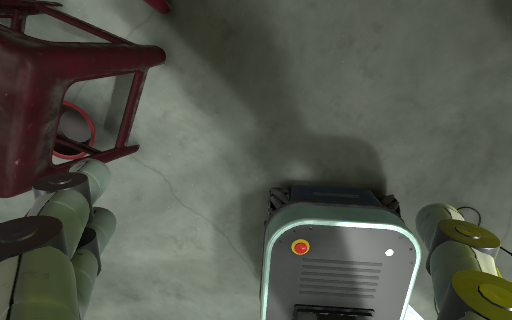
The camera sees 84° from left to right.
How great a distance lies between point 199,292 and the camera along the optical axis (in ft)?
3.749

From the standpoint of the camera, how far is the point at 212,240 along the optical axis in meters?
1.062

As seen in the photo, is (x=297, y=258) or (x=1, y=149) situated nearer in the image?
(x=1, y=149)

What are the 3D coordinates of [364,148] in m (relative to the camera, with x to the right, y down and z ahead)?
(0.352, -0.037, 0.930)

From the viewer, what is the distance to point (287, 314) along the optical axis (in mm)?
841

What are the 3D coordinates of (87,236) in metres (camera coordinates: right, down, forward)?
(-0.063, 0.029, 0.107)

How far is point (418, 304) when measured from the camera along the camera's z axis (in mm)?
1127

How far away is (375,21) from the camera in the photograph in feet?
2.655

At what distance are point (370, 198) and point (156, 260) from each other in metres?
0.810

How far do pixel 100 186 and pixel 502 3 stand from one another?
42.90 inches

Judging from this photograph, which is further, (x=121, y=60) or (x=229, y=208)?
(x=229, y=208)

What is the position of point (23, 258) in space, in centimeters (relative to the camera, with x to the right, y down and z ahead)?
(-4.9, 2.1, 6.0)

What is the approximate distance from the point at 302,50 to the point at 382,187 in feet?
1.719

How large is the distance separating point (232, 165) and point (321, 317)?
522 millimetres

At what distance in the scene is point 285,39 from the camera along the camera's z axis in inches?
32.76

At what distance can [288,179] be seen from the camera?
97.3cm

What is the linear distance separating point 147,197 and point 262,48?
2.082 feet

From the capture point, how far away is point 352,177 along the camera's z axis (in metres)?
0.964

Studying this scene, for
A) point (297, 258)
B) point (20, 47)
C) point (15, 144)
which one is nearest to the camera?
point (20, 47)

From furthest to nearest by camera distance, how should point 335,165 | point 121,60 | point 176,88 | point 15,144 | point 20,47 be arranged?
1. point 335,165
2. point 176,88
3. point 121,60
4. point 15,144
5. point 20,47

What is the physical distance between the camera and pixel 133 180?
3.258 feet

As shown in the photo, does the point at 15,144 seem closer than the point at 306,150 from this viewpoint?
Yes

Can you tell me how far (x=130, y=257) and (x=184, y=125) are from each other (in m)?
0.573
